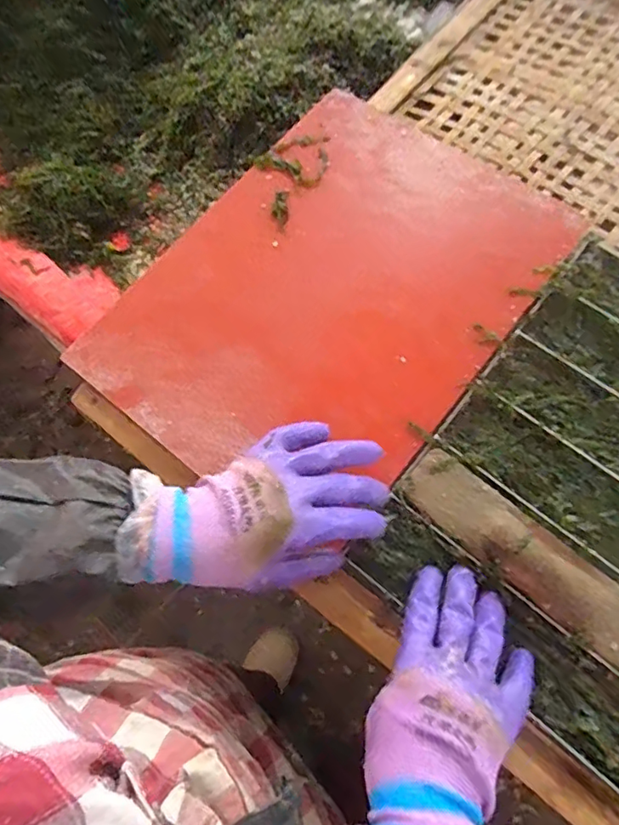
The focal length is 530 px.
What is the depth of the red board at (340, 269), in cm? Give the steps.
Edges: (456, 149), (194, 473)
Physical span ≈ 37.1 cm
Apparent span = √((456 − 194)² + (473 − 149)²) = 417 px
Distance from the camera = focal length × physical span / apparent span = 530 × 37.1 / 417 = 47.2 cm
